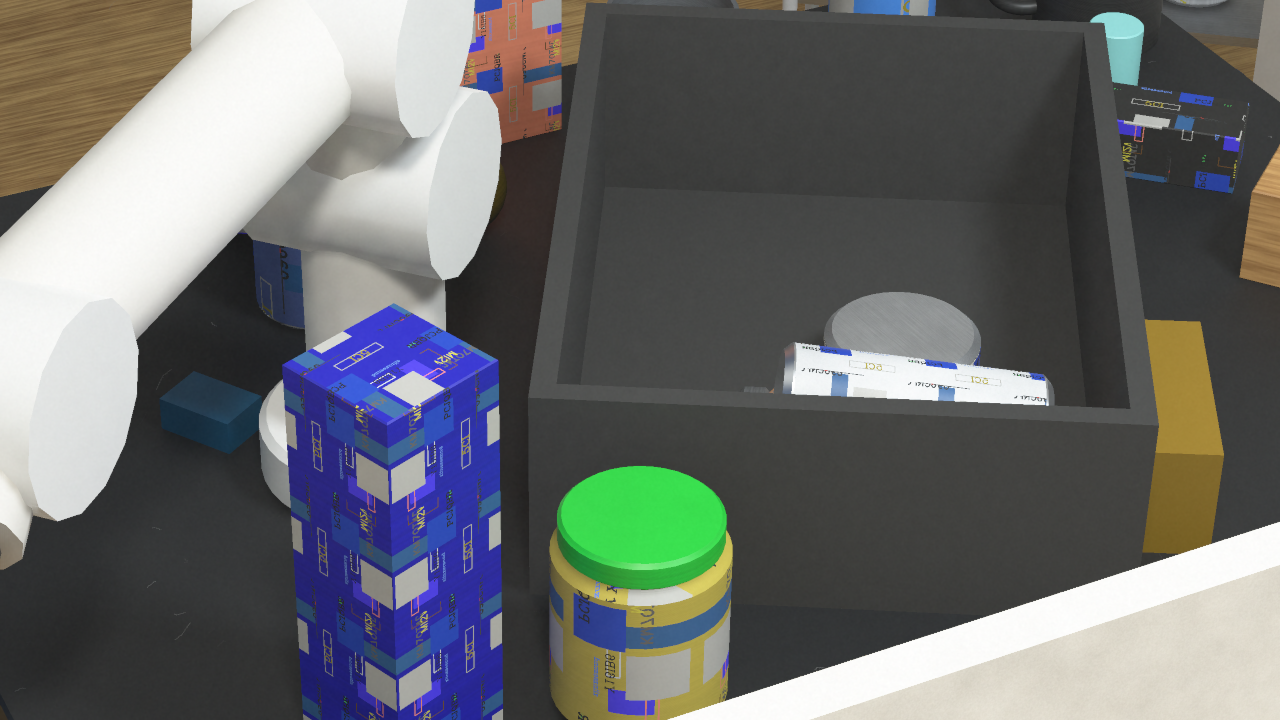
The real-world distance between the block at (x=1182, y=441) and the spot at (x=354, y=355) is approximately 45 cm.
The real-world distance between the spot at (x=827, y=317) and the jar at (x=639, y=597) is approximately 39 cm.
The real-world distance between the spot at (x=418, y=677) and the spot at (x=344, y=390) is approximately 15 cm.
The real-world distance between the spot at (x=916, y=2) and the spot at (x=358, y=159) is approximately 58 cm.
